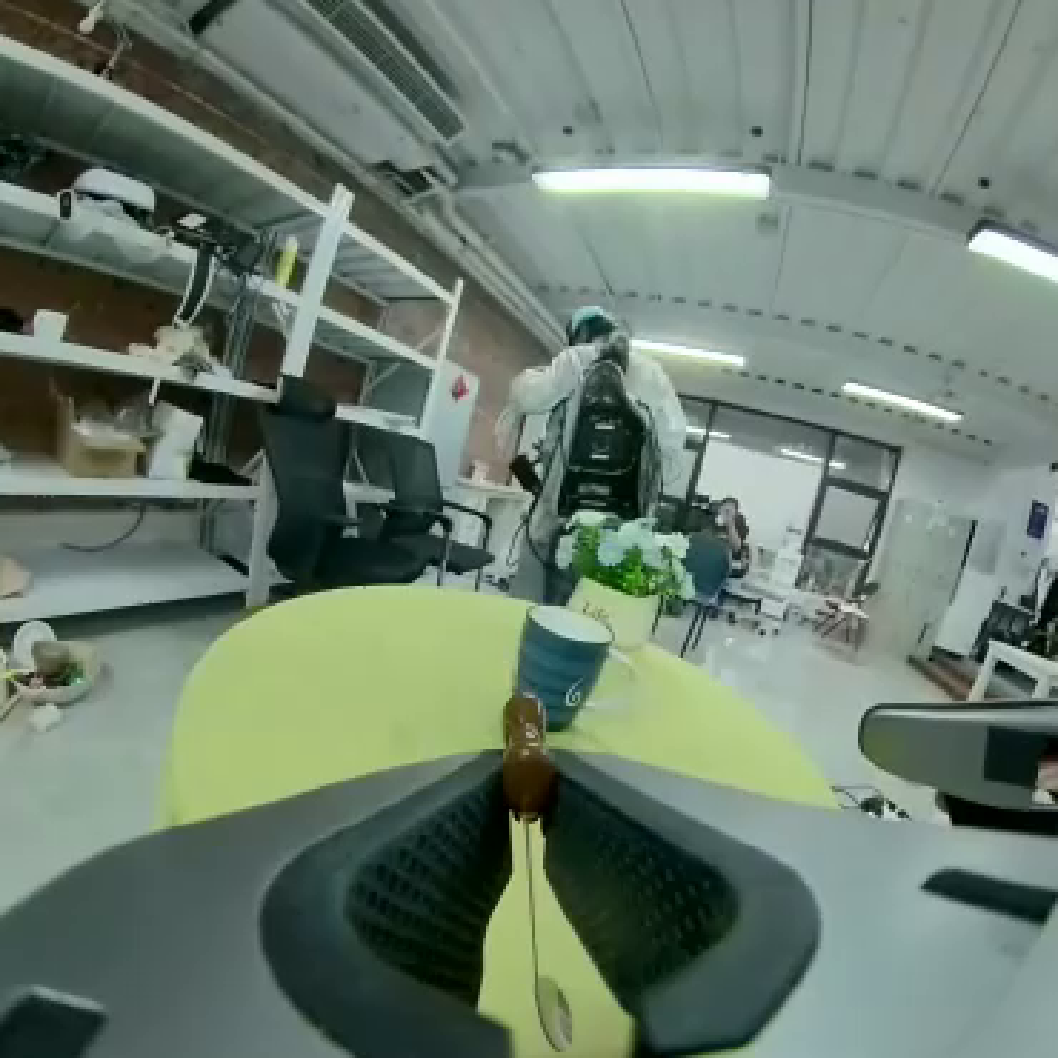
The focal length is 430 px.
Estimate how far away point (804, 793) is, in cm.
35.3
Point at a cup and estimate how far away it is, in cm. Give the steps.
Position in the image: (567, 661)
Endpoints: (517, 652), (594, 683)
Span in the image = sqrt((594 - 517)^2 + (683 - 652)^2) = 83 px
Real span ≈ 7.2 cm
Distance from the camera = focal length * real span / span in the image = 430 * 7.2 / 83 = 37.3 cm
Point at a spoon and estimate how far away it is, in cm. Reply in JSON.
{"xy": [533, 916], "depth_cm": 19.9}
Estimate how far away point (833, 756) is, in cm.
203.1
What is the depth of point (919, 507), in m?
4.396
